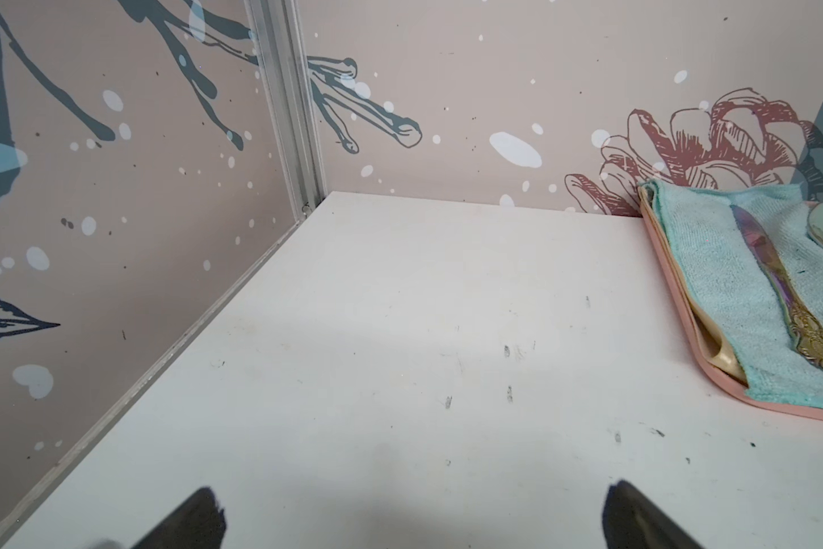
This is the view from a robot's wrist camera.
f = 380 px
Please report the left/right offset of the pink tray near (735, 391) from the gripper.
right 7.7 in
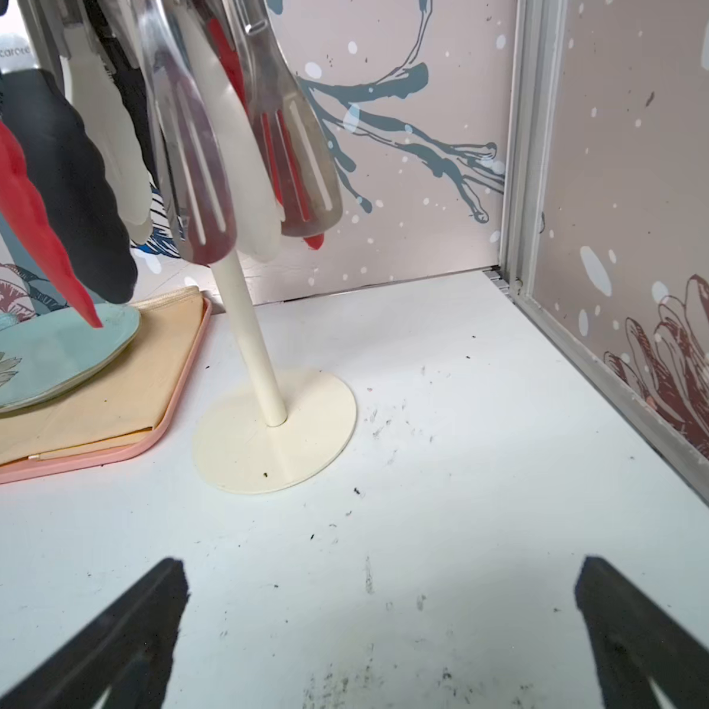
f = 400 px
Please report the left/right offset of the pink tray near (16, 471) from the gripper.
left 11.5 in
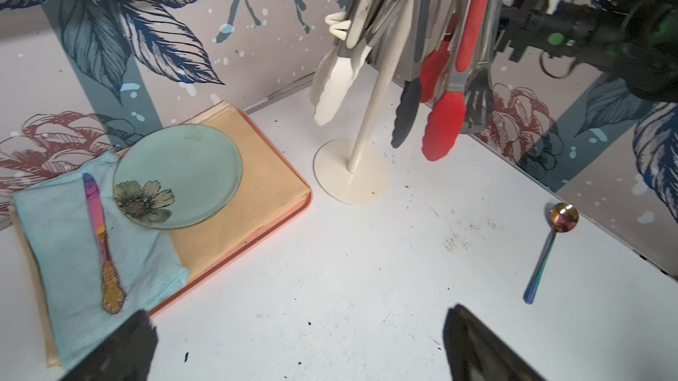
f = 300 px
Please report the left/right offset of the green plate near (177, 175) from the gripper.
left 7.6 in
